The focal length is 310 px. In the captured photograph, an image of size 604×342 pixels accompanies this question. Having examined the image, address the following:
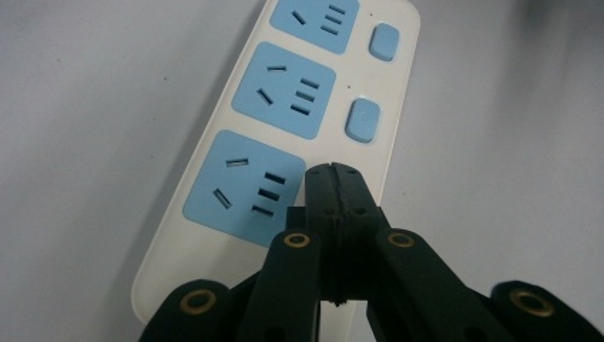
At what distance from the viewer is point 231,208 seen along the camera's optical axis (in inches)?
4.18

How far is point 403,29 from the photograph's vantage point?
0.144 metres

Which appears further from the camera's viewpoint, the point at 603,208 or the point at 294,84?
the point at 603,208

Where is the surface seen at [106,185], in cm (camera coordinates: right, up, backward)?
(-8.2, -0.6, -12.8)

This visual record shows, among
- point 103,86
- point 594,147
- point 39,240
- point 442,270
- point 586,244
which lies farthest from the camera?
point 594,147

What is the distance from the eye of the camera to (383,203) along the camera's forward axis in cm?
14.9

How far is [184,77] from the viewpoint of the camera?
148mm

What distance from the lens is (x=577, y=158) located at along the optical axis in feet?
0.595

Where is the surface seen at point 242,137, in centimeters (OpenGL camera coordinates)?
(-2.2, 1.2, -11.4)

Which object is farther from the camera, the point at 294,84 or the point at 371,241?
the point at 294,84

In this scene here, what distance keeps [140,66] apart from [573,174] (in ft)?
0.792

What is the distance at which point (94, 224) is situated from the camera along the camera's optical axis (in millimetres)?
123

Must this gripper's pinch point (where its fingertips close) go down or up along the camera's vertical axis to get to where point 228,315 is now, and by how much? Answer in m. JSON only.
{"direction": "down", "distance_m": 0.019}

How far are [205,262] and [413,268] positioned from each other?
2.63 inches

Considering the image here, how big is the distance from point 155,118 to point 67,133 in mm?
36

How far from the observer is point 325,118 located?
0.122 metres

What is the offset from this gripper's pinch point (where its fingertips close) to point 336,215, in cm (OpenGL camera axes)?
(-0.1, -0.4, 3.8)

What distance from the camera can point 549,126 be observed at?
18.4 centimetres

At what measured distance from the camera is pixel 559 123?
186 millimetres

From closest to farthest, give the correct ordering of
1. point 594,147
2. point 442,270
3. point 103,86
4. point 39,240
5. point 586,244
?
point 442,270
point 39,240
point 103,86
point 586,244
point 594,147

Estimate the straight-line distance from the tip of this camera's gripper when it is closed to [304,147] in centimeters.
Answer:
1.9

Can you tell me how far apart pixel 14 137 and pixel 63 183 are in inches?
1.11

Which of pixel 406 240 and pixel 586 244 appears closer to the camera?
pixel 406 240

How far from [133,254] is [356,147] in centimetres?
9.9

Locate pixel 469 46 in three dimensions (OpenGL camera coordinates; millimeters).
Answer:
(103, 77, -189)

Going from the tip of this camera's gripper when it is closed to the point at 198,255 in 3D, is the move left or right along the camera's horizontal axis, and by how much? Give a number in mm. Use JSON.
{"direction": "left", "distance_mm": 43}

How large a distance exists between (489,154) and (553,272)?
0.068 m
